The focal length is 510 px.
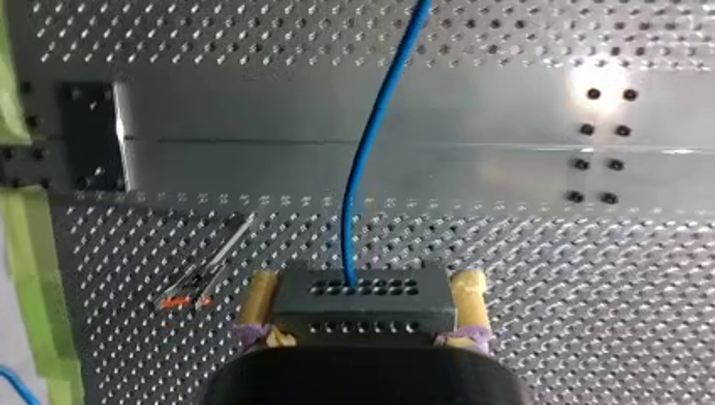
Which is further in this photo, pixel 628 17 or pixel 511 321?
pixel 511 321

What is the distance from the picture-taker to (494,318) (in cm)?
50.6

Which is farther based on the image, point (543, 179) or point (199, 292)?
point (543, 179)

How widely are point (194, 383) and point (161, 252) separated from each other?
154 millimetres

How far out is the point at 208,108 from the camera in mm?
455

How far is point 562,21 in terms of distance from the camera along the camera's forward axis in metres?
0.414

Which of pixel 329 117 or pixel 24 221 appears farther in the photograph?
pixel 24 221

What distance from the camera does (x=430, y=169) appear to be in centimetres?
46.1

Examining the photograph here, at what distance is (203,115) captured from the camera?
0.458 meters

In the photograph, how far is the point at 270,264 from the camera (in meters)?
0.501

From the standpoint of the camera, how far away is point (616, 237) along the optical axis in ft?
1.540

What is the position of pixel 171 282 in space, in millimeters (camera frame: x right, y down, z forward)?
(-190, 66, 513)

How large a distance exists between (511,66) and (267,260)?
0.287m

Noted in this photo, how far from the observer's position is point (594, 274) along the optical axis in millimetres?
483

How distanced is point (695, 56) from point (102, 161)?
0.523 m

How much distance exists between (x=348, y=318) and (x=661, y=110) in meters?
0.421

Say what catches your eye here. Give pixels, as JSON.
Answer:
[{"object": "black perforated connector block", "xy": [363, 297]}, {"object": "blue cable", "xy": [368, 140]}]

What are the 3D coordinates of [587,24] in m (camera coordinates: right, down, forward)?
(0.185, -0.156, 0.413)
